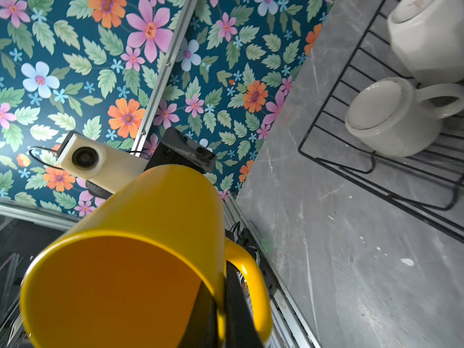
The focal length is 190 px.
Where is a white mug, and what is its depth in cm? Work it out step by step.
Position in the image: (393, 119)
Endpoints: (402, 156), (410, 83)
Apparent size = √((410 − 402)² + (156 − 83)²) = 73 px
Real size ≈ 9.5 cm
Depth = focal length × real size ÷ apparent size = 190 × 9.5 ÷ 73 = 24.7 cm
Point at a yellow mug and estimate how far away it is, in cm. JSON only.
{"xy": [103, 299], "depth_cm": 10.8}
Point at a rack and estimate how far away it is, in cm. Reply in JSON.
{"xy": [432, 183], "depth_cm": 27.2}
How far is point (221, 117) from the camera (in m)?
0.712
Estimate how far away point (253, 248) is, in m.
0.535
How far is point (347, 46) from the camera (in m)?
0.493
